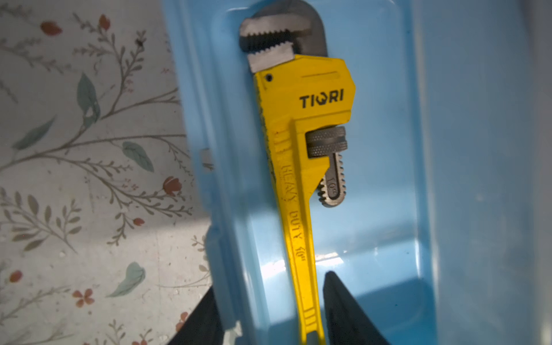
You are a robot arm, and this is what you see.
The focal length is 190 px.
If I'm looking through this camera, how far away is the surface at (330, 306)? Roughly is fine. Close to 8cm.
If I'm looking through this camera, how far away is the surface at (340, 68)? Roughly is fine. Close to 10cm.
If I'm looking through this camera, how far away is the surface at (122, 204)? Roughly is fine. Close to 13cm.
